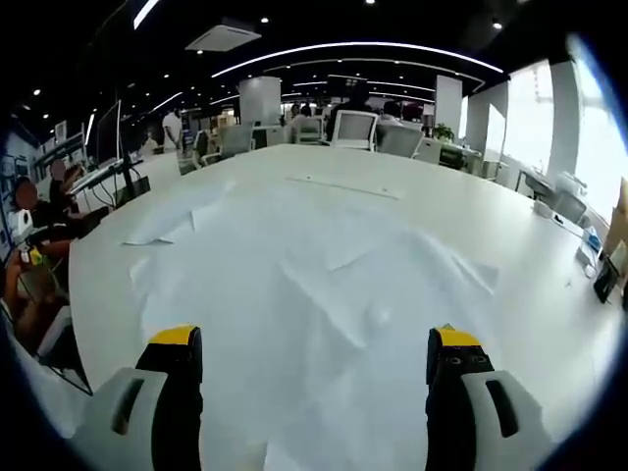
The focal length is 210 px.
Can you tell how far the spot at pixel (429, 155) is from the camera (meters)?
2.58 metres
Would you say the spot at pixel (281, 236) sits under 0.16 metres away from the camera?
no
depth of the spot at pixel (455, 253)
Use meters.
0.25 metres
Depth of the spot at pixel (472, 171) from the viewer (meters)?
2.50 metres
